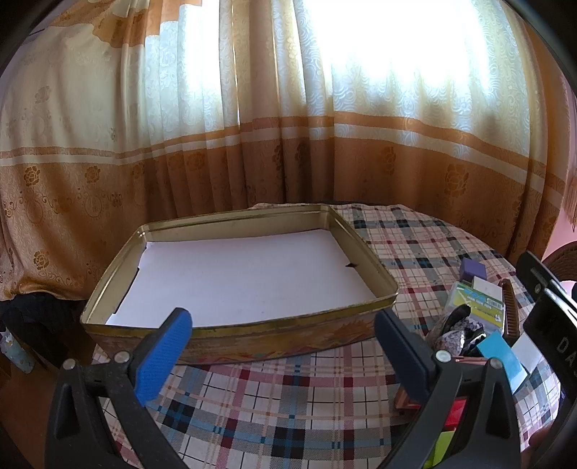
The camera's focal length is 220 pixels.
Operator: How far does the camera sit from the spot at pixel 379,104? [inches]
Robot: 17.1 in
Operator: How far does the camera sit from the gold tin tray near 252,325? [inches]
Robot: 5.5 in
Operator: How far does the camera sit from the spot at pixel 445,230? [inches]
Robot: 12.4 in
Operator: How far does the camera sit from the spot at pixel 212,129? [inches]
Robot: 26.8 in
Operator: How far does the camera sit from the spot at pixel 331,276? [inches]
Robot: 9.7 in
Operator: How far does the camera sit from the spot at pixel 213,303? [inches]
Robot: 8.6 in
